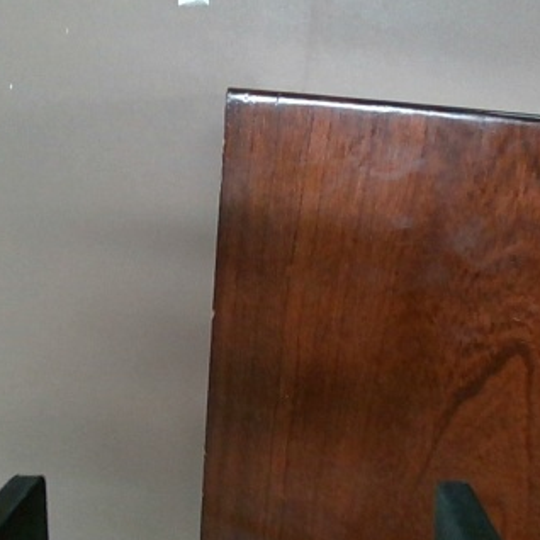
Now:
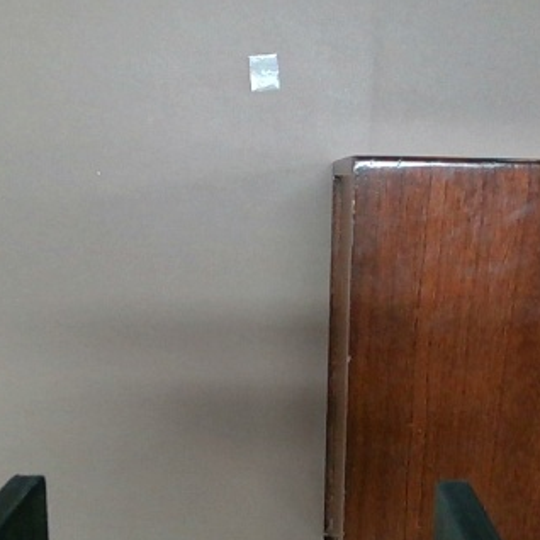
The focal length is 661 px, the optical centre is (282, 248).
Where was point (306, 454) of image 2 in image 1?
hidden
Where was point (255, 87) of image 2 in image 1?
[182, 1]
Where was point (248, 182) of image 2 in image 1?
[171, 107]
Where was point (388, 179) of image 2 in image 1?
[263, 117]
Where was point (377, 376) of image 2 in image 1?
[243, 335]
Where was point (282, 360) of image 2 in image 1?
[200, 300]
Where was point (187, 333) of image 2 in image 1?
[101, 264]
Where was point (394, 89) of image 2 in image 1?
[336, 12]
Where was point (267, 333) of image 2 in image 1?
[185, 270]
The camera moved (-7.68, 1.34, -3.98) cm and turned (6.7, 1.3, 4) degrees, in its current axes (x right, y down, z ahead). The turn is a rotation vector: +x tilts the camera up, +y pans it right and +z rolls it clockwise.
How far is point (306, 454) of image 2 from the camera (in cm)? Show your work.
Match in image 1: hidden, so can't triangulate
Depth ≈ 59.2 cm
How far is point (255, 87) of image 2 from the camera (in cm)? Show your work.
Match in image 1: (182, 1)
Lens distortion: small
With the camera's turn undone = (182, 1) rotated by (-6.7, -1.3, -4) degrees = (157, 93)
Parallax in x = 157 − 255 = -98 px
Pixels from centre = 157 − 282 = -125 px
Depth = (focal length × move right − pixels from centre × move ahead) / parallax = (661 × (-7.68) − (-125) × (-3.98)) / (-98) = (-5076.48 − 497.5) / (-98) = -5573.98 / (-98) = 56.9 cm
